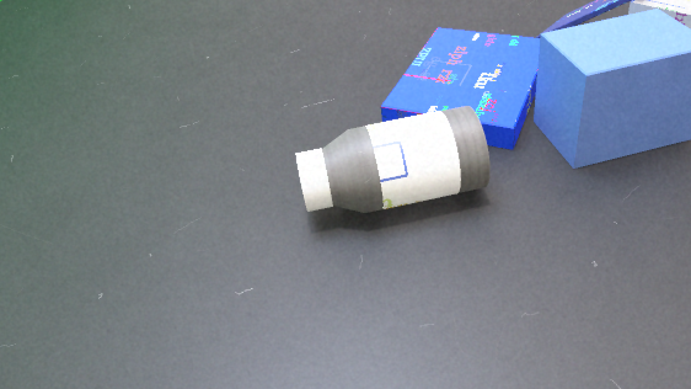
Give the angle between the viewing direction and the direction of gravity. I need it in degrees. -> 48 deg
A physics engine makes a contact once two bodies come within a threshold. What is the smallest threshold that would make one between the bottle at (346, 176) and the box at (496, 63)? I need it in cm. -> 1 centimeter
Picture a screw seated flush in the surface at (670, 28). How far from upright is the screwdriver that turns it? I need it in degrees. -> 0 deg
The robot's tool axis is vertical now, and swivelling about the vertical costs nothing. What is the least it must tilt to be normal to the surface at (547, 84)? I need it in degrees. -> 90 deg
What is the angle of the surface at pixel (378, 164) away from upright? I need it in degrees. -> 43 deg
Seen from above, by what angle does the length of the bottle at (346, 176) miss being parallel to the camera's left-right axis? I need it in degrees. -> 10 deg
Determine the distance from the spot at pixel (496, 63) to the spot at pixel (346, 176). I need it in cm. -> 15 centimeters
